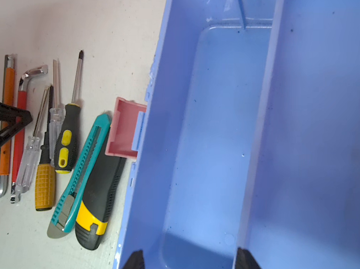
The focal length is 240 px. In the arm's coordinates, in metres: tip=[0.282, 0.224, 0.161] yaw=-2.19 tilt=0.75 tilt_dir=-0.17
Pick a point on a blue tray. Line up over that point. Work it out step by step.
Blue tray: at (356, 137)
Spot straight below the gripper: (240, 212)
Offset right in the image: about 0.082 m
Offset up in the image: about 0.054 m
Image right, in the arm's axes = (cos(yaw), sin(yaw)) = (cos(-2.19), sin(-2.19)) = (-0.580, -0.814)
Image up, in the arm's axes = (-sin(yaw), cos(yaw)) = (0.814, -0.580)
Move = offset right * image right + offset up * image up = 0.082 * (-0.580, -0.814) + 0.054 * (0.814, -0.580) = (-0.004, -0.098) m
New position = tip + move = (0.282, 0.224) + (-0.004, -0.098) = (0.278, 0.126) m
Distance to move = sqrt((-0.004)^2 + (-0.098)^2) = 0.098 m
Already lined up (within 0.02 m)? 0.098 >= 0.02, so no
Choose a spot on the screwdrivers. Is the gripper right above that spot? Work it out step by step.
Screwdrivers: at (64, 137)
Spot straight below the gripper: (240, 212)
Offset right in the image: about -0.211 m
Offset up in the image: about 0.078 m
Image right, in the arm's axes = (cos(yaw), sin(yaw)) = (cos(-2.19), sin(-2.19)) = (-0.580, -0.814)
Image up, in the arm's axes = (-sin(yaw), cos(yaw)) = (0.814, -0.580)
Move = offset right * image right + offset up * image up = -0.211 * (-0.580, -0.814) + 0.078 * (0.814, -0.580) = (0.186, 0.127) m
New position = tip + move = (0.282, 0.224) + (0.186, 0.127) = (0.468, 0.351) m
Distance to move = sqrt(0.186^2 + 0.127^2) = 0.225 m
Lined up (within 0.02 m)? 0.225 >= 0.02, so no
